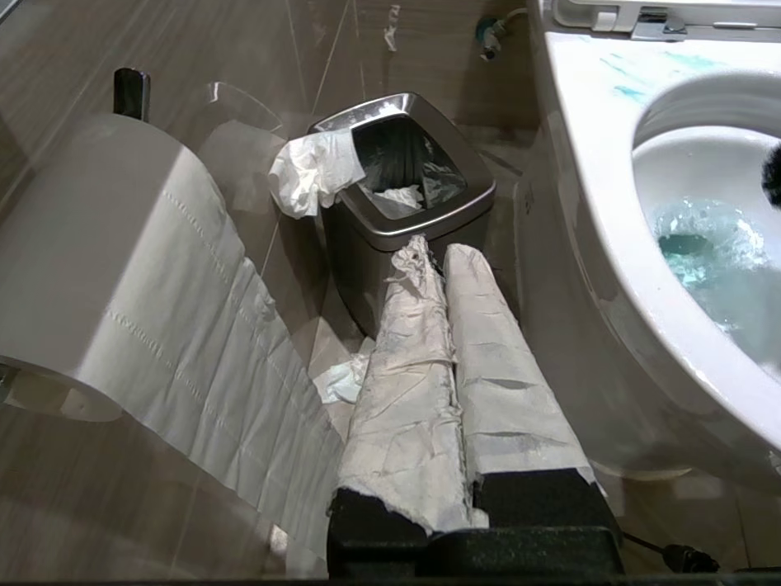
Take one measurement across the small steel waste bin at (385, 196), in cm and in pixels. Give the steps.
Actual span ≈ 21.5 cm
Opposite edges: (327, 244), (460, 135)
Span in pixels = sqrt((460 - 327)^2 + (244 - 135)^2) = 172 px
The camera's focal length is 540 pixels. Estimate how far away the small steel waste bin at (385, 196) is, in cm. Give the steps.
Distance from the camera = focal length * actual span / span in pixels = 540 * 21.5 / 172 = 67.5 cm
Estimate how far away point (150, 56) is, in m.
0.336
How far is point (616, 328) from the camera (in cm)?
42.2
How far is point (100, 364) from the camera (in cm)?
17.6
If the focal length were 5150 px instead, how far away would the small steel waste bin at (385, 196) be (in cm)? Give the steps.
Distance from the camera = focal length * actual span / span in pixels = 5150 * 21.5 / 172 = 643.8 cm
